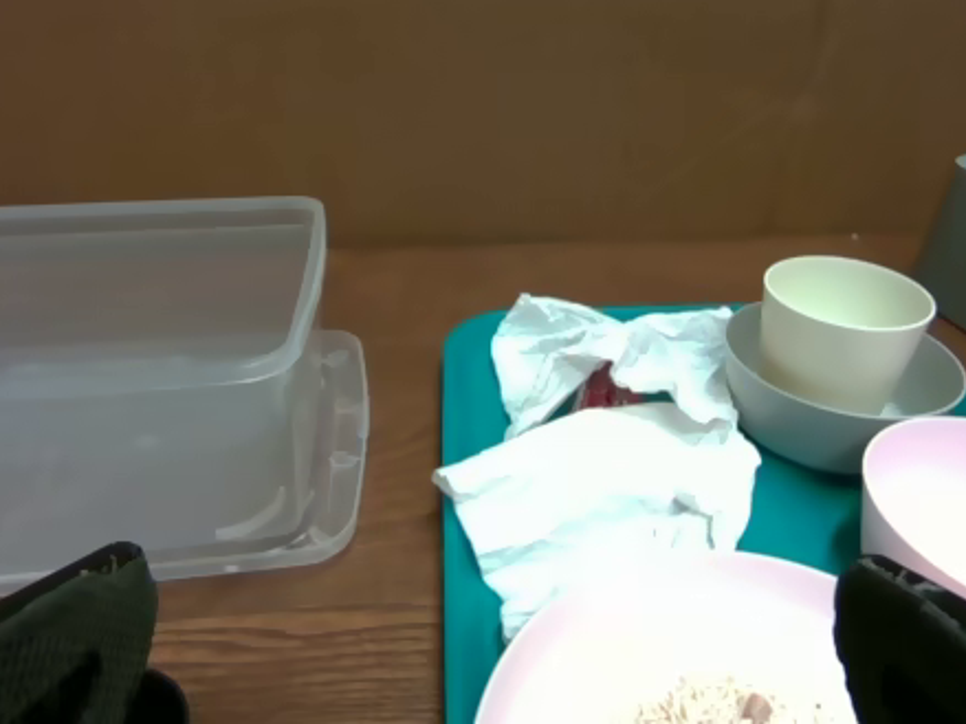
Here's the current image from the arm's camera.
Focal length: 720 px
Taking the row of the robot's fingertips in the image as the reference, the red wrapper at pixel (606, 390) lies above it.
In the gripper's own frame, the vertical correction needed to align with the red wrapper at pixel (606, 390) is 0.13 metres down.
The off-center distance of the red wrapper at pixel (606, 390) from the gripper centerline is 0.06 metres right.
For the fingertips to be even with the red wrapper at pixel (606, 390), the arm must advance 0.27 metres.
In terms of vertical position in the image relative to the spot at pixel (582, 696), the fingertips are further up.
